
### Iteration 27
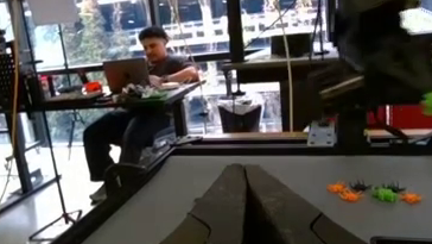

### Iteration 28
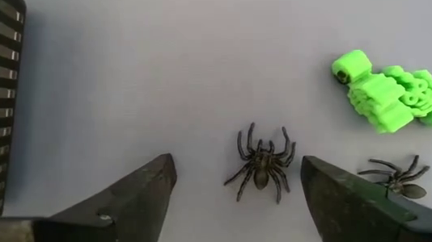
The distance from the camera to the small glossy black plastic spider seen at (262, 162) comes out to 0.11 m.
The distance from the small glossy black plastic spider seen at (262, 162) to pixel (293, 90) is 0.03 m.
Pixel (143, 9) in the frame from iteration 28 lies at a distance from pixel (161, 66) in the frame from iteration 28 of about 0.02 m.
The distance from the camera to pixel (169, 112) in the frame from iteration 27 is 2.45 m.
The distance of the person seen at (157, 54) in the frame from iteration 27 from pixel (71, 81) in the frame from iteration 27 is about 0.71 m.
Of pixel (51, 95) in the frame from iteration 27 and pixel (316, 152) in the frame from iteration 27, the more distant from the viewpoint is pixel (51, 95) in the frame from iteration 27.
